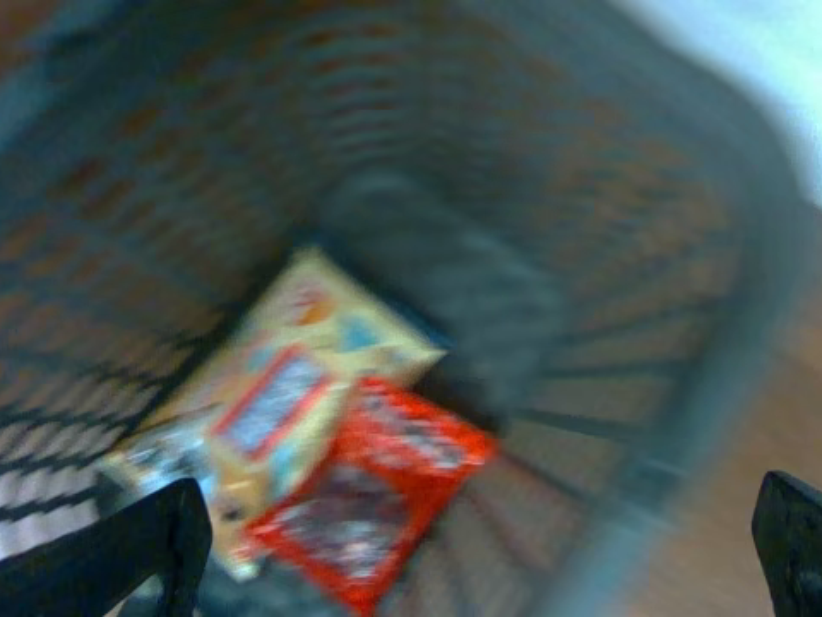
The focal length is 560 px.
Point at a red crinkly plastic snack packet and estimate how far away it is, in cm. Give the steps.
Location: (345, 528)
Edges: (306, 575), (435, 406)
Span in pixels = √((435 − 306)² + (575 − 406)²) = 213 px
Actual span ≈ 14.9 cm
Distance = focal length × actual span ÷ span in pixels = 560 × 14.9 ÷ 213 = 39.2 cm
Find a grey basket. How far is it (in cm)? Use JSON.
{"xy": [543, 180], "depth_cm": 35.2}
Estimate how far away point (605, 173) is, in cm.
30.6
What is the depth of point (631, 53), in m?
0.242
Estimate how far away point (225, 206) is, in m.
0.367
